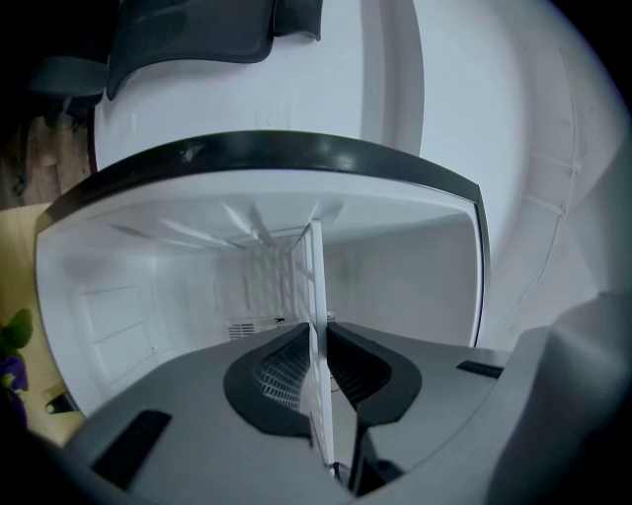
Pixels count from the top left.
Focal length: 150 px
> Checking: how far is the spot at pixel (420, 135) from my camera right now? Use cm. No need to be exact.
35 cm
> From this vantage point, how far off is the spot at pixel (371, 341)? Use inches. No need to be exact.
3 in
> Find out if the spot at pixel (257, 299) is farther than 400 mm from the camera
no
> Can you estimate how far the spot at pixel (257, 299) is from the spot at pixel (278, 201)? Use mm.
209 mm
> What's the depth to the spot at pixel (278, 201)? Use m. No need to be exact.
0.07 m
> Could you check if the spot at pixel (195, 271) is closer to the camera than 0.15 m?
no
